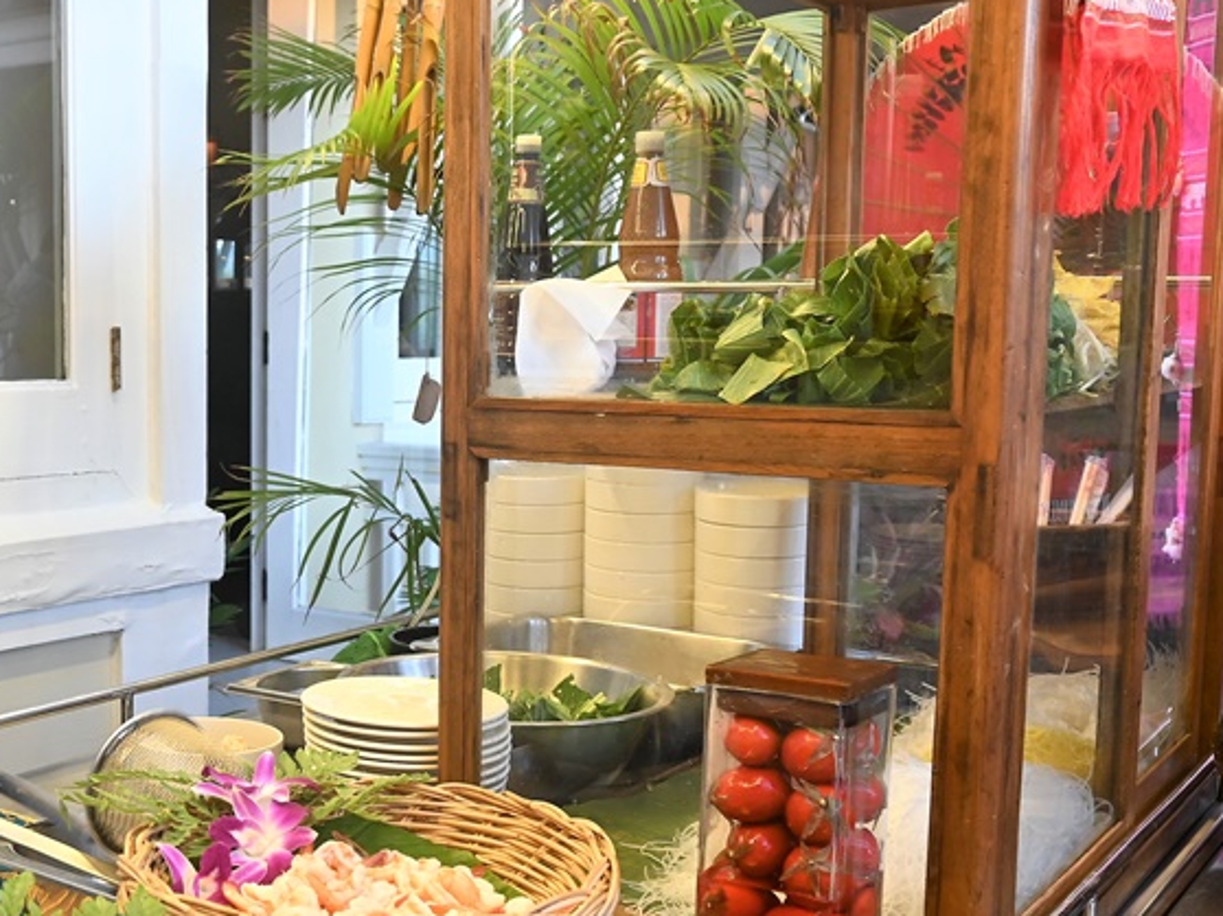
Input: How far is the metal bowl located at (557, 741) to point (518, 301)? Reply in plain English.
Output: Approximately 0.30 metres.
Input: From this vantage point, how far off is the glass container? Reply in plain English.
Output: Estimated at 1.26 metres.
Input: What distance is the metal bowl located at (557, 741) from the camera at? Reply in plain English.
Output: I'd say 1.50 metres.
Input: Camera distance of point (494, 235)? Reply in plain English.
Output: Roughly 1.47 metres.
Input: Please report the distance between the lens and point (825, 481). Reply in plain English.
Output: The camera is 1.33 metres from point (825, 481).
